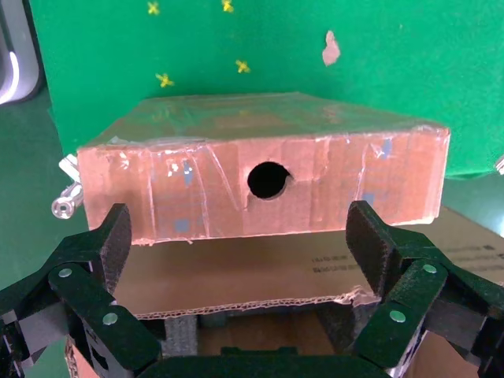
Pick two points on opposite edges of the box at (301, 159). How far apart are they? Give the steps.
Real span ≈ 16.4 cm
Edge pixels: (81, 176), (446, 149)
Apparent span = √((446 − 81)² + (176 − 149)²) = 366 px
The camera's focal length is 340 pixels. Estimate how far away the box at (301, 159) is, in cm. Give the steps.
Depth = focal length × real span / apparent span = 340 × 16.4 / 366 = 15.2 cm
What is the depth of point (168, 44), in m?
0.340
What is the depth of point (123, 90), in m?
0.355
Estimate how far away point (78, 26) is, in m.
0.335
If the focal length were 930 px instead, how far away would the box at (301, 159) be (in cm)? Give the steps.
Depth = focal length × real span / apparent span = 930 × 16.4 / 366 = 41.7 cm
